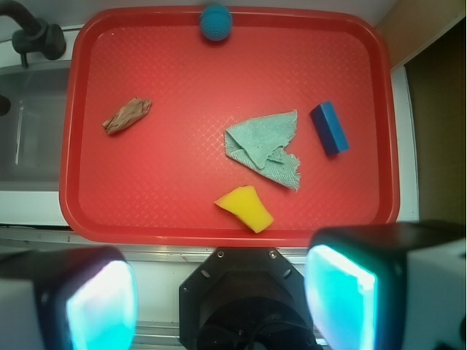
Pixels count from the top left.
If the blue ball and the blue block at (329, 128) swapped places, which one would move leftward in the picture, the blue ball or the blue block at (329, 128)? the blue block
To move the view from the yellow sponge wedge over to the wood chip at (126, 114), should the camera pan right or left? left
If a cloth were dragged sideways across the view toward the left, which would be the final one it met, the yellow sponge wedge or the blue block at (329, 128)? the yellow sponge wedge
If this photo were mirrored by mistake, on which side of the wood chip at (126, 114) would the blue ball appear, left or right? left
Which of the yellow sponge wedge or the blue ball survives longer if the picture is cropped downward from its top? the yellow sponge wedge
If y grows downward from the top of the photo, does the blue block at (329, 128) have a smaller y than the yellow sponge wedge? yes
